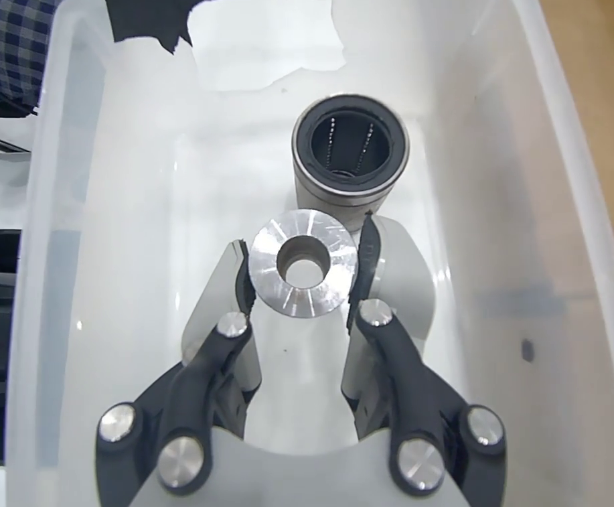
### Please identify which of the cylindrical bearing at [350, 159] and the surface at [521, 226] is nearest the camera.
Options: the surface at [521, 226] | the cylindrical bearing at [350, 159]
the surface at [521, 226]

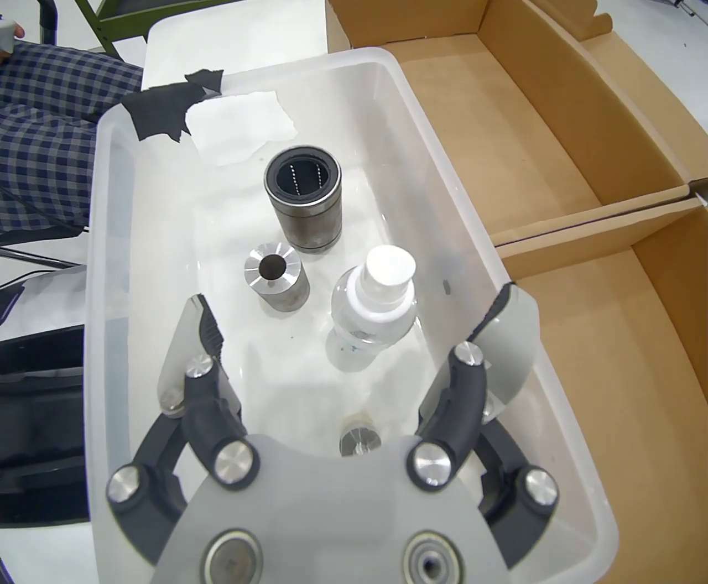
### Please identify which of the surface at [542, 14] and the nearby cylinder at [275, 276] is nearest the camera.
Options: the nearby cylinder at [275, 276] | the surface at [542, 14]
the nearby cylinder at [275, 276]

